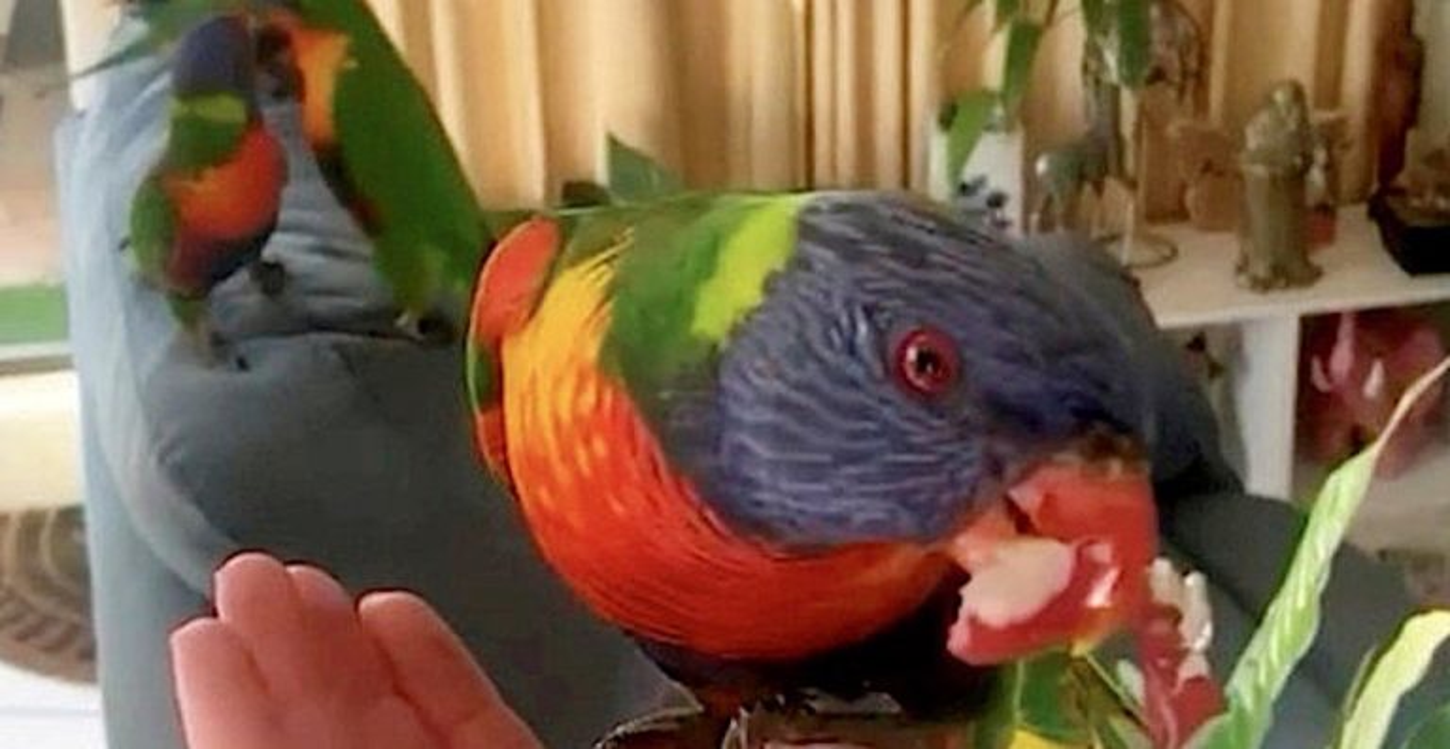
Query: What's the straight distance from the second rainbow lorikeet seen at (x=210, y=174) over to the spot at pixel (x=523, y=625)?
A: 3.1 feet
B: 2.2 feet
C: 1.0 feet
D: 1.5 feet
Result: B
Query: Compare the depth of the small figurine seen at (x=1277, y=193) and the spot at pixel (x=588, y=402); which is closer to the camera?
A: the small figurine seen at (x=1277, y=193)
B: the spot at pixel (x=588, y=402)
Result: B
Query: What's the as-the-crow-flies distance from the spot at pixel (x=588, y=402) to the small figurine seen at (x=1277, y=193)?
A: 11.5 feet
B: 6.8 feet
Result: B
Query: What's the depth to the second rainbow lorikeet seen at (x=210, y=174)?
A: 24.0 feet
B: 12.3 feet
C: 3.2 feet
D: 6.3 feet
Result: D
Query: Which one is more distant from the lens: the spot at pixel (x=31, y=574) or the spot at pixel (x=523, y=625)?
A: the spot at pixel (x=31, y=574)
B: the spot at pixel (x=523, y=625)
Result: A
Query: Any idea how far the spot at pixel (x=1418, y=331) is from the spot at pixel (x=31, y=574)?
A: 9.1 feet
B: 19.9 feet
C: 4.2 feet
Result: C
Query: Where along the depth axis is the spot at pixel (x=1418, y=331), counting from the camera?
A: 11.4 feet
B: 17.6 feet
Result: A
